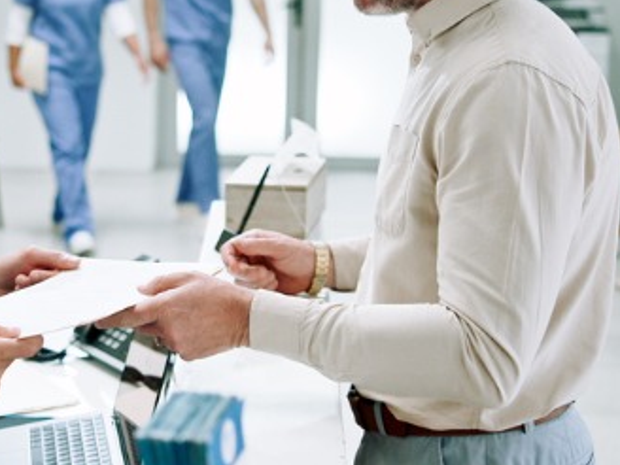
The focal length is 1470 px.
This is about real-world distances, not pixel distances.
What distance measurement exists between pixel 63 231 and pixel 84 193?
22cm

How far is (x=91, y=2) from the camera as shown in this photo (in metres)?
6.57

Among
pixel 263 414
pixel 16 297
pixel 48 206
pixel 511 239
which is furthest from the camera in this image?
pixel 48 206

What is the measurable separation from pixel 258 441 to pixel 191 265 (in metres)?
0.30

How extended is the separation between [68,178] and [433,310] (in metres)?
5.02

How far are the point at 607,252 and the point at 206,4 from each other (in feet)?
17.5

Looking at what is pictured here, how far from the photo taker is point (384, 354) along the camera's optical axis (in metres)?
1.62

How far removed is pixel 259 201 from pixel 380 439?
0.94 m

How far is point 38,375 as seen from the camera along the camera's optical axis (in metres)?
2.43

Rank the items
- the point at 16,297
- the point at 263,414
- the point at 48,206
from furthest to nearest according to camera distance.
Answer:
1. the point at 48,206
2. the point at 263,414
3. the point at 16,297

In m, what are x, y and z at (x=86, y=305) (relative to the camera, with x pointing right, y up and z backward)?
(-0.27, -0.09, -1.79)

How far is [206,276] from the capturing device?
1788 mm

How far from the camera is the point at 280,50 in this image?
814 centimetres

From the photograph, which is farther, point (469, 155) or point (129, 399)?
point (129, 399)

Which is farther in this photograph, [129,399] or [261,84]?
[261,84]

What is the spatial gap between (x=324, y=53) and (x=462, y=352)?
262 inches

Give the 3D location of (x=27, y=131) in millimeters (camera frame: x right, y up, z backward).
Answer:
(-1551, 555, -7969)

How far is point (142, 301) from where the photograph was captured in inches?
68.6

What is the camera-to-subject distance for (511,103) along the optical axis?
1582 mm

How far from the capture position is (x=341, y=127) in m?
8.26

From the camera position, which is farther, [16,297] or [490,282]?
[16,297]

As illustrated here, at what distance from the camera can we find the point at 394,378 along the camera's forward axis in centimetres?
162

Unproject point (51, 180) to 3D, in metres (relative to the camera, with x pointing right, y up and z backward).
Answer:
(-1.39, 0.28, -7.83)
